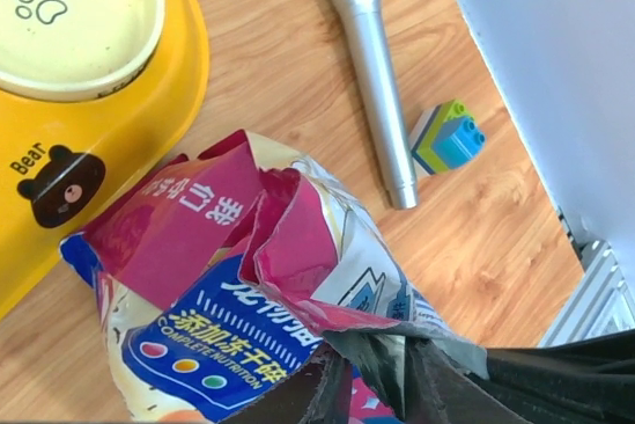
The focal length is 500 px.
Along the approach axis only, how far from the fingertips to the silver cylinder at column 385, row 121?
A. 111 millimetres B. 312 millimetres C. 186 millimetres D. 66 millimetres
B.
